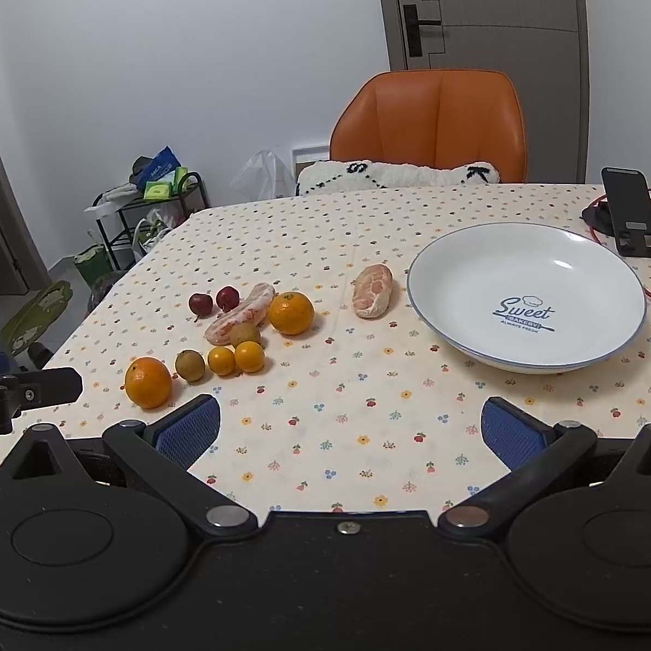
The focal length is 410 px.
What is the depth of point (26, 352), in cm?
167.7
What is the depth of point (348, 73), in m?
1.558
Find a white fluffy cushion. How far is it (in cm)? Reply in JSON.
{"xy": [323, 177], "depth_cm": 90.2}
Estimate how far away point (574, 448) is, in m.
0.074
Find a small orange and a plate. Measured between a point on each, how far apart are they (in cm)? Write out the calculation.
Small orange: at (289, 313), depth: about 34.4 cm
Plate: at (529, 298), depth: about 34.1 cm
Gap in the image plane: about 21.2 cm
Depth gap = 34.4 - 34.1 = 0.3 cm
Distance = sqrt(gap in the image plane^2 + depth gap^2) = sqrt(21.2^2 + 0.3^2) = 21.2 cm
